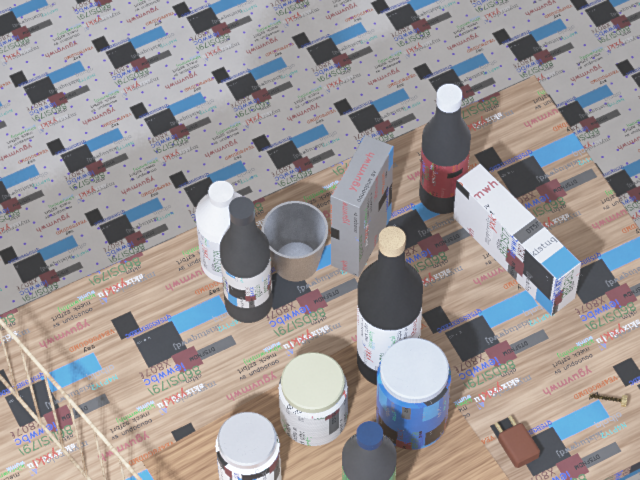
Please give distance of the surface at [350, 140] from the bottle @ [387, 303].
They're about 1.38 metres apart.

Estimate the camera's range to the box @ [361, 205].
About 2.76 metres.

Give me the depth of the jar @ [313, 399].
2.71 metres or so.

I'd like to know which is nearer the camera: the surface at [323, 158] or the surface at [283, 245].
The surface at [283, 245], I think.

The plug @ [518, 444] vs the surface at [266, 133]: is the first one farther from the camera? True or false?
False

Check which of the surface at [254, 196] and the bottle @ [387, 303] is farther from the camera.
The surface at [254, 196].

